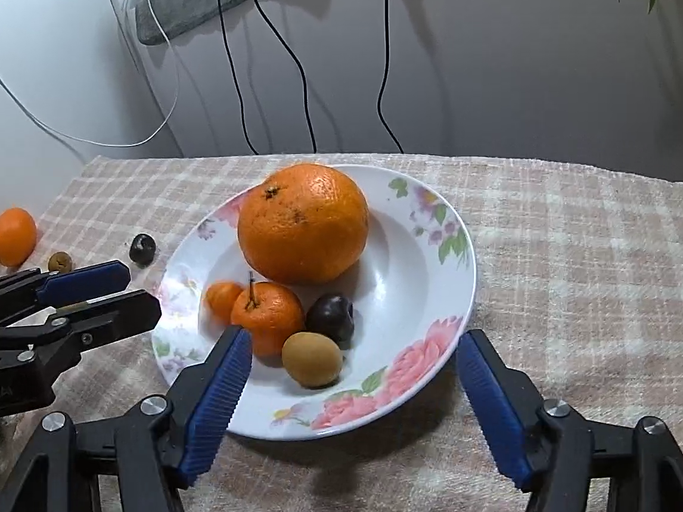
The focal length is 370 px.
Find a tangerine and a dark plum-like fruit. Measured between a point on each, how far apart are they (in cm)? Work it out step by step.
Tangerine: at (304, 224), depth ≈ 17.3 cm
Dark plum-like fruit: at (330, 318), depth ≈ 17.2 cm
Offset across the image ≈ 4.7 cm
Depth offset = 17.3 - 17.2 = 0.1 cm
Distance = √(offset across the image² + depth offset²) = √(4.7² + 0.1²) = 4.7 cm
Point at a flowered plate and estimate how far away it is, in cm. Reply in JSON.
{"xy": [409, 288], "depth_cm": 18.9}
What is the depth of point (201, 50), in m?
0.467
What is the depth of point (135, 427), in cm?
6.1
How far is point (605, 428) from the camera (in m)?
0.067
